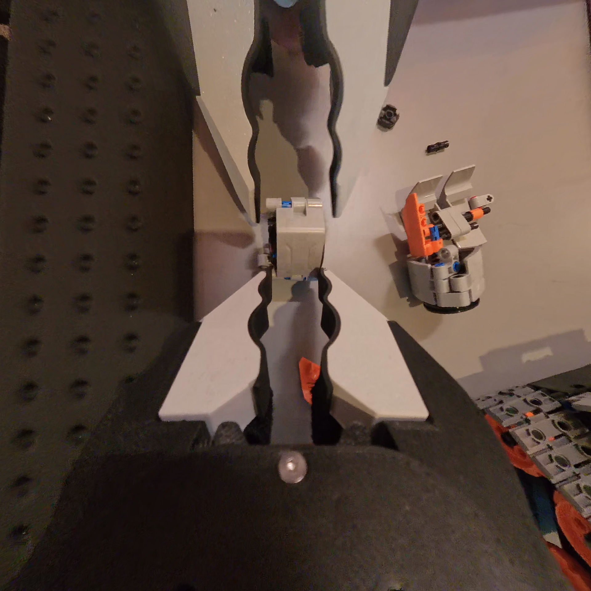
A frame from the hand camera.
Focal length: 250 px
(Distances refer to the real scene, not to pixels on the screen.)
The Euclidean distance from pixel (408, 260) to pixel (184, 246) measures 5.6 inches.
Measured from the camera, pixel (540, 202) is 7.8 inches away.
Straight-line distance, pixel (133, 201) to pixel (503, 88): 11.8 inches.
